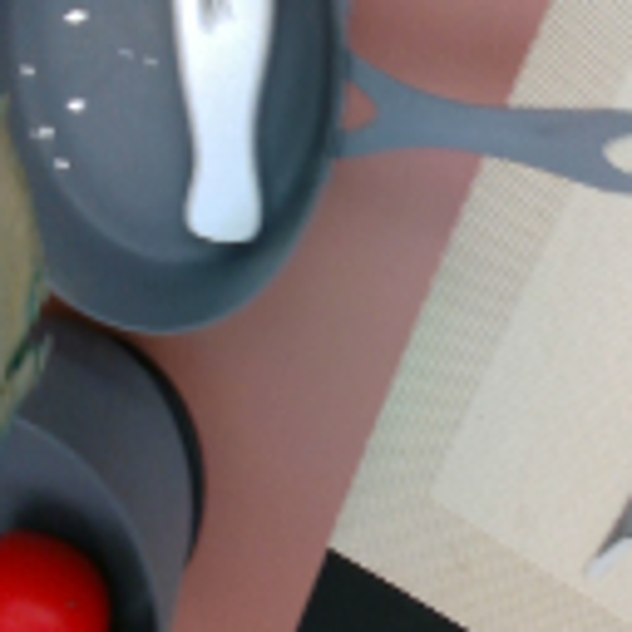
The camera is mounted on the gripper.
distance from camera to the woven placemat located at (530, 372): 30.3 cm
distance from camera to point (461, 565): 32.8 cm
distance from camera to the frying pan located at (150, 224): 26.5 cm
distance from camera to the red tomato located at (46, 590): 26.7 cm
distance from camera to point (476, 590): 33.3 cm
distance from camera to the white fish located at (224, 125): 25.0 cm
